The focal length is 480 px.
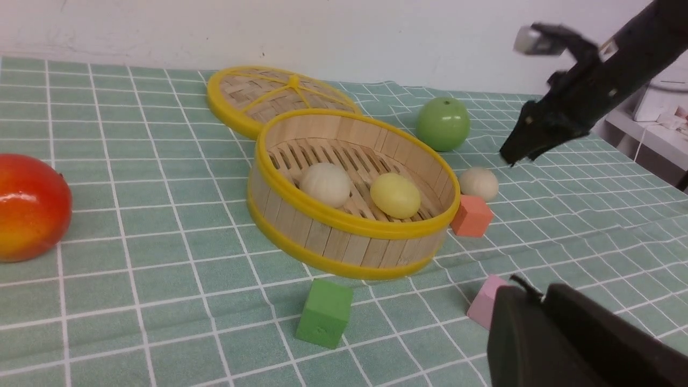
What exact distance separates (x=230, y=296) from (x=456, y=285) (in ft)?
0.724

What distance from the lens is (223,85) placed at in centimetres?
66.2

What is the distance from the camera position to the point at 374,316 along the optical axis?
0.420 metres

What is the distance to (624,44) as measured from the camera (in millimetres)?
463

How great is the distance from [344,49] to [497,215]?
39.0cm

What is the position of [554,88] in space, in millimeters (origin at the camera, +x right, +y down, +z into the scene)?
(221, -117, 517)

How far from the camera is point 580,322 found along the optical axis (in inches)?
3.83

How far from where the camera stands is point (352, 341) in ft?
1.281

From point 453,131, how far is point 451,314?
0.334 metres

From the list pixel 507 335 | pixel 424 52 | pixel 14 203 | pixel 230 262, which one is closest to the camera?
pixel 507 335

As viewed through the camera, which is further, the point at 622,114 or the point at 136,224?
the point at 622,114

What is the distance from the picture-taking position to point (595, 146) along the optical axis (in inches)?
37.87

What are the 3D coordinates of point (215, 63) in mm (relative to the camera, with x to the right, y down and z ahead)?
(-196, -204, 730)

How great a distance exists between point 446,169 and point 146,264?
0.325 metres

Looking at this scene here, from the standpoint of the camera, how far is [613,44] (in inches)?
18.66

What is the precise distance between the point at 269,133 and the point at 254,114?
13.1cm

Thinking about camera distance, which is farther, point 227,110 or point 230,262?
point 227,110

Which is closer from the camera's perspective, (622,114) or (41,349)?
(41,349)

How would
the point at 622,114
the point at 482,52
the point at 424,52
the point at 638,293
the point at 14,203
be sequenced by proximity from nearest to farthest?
the point at 14,203
the point at 638,293
the point at 424,52
the point at 482,52
the point at 622,114

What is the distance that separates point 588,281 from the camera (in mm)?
550

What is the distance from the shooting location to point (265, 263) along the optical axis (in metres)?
0.434

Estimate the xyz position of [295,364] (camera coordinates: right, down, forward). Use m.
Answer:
(-0.038, 0.121, 0.358)

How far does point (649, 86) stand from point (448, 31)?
0.679 m
